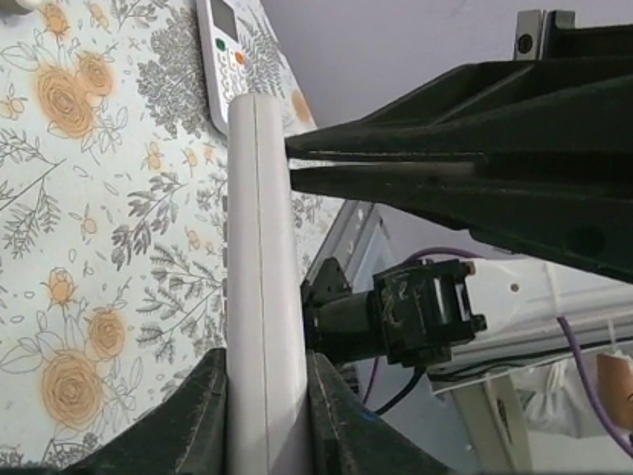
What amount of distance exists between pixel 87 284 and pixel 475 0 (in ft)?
1.746

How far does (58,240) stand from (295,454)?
0.854 ft

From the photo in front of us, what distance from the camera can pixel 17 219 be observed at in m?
0.301

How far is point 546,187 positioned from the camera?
15.9 cm

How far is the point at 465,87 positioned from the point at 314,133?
0.057 meters

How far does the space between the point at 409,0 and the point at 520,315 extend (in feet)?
1.262

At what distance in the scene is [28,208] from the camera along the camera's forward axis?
1.014 ft

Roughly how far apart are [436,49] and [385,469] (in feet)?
2.245

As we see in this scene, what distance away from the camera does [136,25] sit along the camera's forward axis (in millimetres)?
448

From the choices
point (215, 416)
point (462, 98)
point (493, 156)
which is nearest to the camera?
point (215, 416)

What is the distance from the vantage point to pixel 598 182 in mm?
162

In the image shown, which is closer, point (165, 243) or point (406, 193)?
point (406, 193)

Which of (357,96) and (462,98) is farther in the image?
(357,96)

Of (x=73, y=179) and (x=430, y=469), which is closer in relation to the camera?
(x=430, y=469)

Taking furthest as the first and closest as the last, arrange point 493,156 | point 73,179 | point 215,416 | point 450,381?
point 450,381 > point 73,179 > point 493,156 > point 215,416

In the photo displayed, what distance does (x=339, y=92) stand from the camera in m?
0.753

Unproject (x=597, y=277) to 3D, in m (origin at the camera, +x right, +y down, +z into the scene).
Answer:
(0.221, 0.032, 0.484)

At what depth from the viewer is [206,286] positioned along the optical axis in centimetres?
43.3

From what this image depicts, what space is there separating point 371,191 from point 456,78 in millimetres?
56

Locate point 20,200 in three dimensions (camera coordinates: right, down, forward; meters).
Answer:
(-0.155, -0.019, 0.306)

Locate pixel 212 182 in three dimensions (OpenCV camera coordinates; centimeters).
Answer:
(-8.3, -4.3, 47.9)

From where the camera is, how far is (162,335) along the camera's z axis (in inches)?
14.76

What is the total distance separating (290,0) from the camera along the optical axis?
28.15 inches
